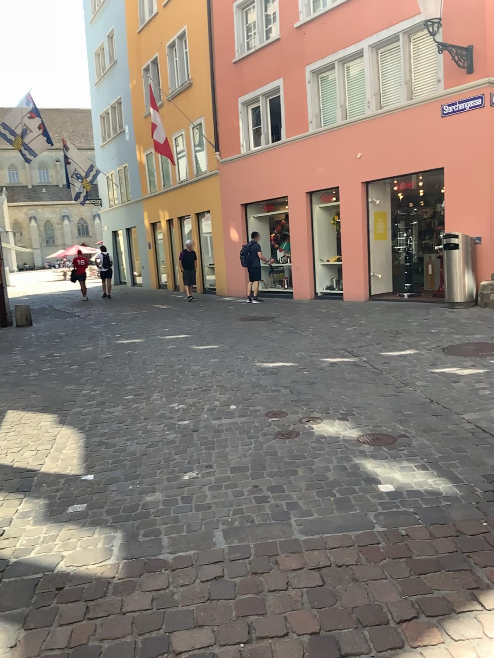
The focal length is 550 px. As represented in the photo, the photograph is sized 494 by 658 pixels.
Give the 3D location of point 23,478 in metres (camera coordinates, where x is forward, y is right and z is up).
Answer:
(3.41, -1.40, -0.94)

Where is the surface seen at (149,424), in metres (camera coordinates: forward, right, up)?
(4.27, -0.77, -0.75)

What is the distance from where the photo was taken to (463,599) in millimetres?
1951

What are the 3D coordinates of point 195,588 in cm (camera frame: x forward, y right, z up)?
(212, -20, -101)

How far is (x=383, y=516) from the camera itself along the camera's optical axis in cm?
258

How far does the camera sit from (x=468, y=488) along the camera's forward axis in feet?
9.34

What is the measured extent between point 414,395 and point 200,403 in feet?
5.88

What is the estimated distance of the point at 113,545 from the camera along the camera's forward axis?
8.22 feet

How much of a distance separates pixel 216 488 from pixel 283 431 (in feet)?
3.20

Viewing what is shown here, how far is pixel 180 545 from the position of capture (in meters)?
2.44

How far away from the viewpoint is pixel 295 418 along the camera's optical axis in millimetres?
4117

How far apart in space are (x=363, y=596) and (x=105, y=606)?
96 centimetres

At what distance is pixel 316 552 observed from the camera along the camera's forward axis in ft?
7.56

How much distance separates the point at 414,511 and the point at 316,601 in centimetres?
84

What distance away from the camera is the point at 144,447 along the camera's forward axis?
3742 millimetres

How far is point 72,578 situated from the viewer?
2.28 m

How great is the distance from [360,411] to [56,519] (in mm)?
2302
